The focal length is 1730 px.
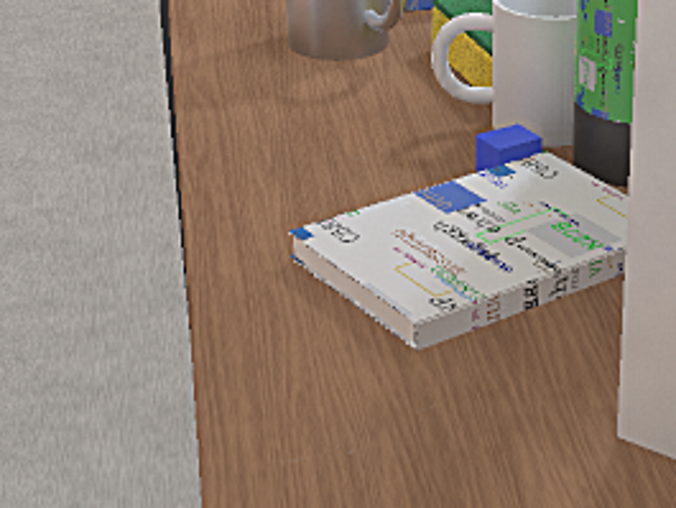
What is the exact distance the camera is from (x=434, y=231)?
908 mm

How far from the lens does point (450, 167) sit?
101.2 centimetres

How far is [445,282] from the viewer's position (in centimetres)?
85.9

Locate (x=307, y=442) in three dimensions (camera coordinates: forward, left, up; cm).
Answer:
(76.7, 1.3, -8.3)

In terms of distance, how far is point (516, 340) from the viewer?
83.6cm

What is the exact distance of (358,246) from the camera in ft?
2.937

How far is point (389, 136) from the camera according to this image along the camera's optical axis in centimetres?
105.2

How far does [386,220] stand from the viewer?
920 mm

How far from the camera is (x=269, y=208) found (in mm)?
972
